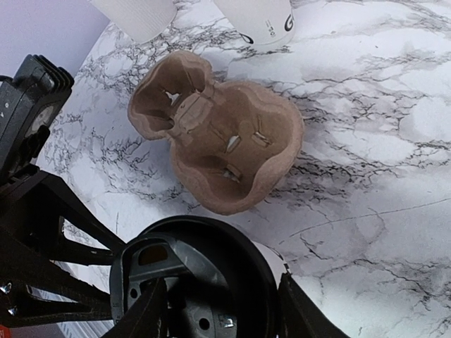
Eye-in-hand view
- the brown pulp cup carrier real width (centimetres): 10.1
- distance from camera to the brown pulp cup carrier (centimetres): 23.6
